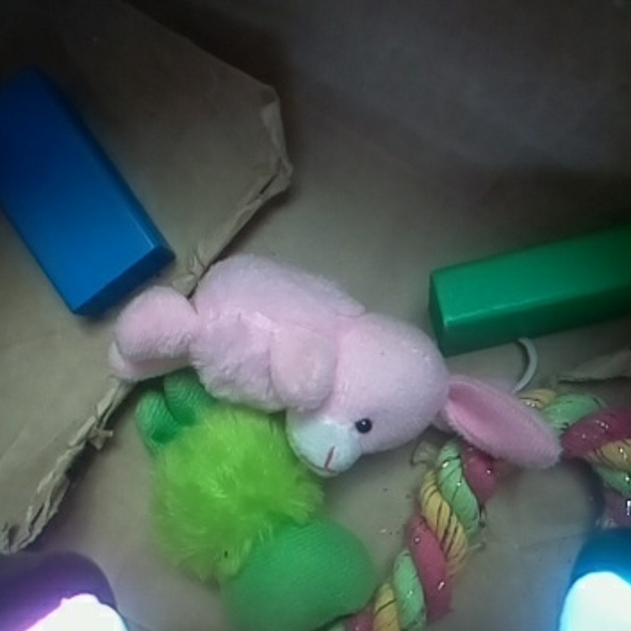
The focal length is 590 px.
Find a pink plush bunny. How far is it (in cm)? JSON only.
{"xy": [273, 337], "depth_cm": 12.2}
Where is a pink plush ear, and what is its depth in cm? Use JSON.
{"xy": [507, 428], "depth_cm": 13.0}
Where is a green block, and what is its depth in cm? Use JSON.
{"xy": [581, 280], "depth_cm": 12.9}
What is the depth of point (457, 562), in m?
0.15
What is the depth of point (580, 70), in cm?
12.1
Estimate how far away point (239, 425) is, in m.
0.14
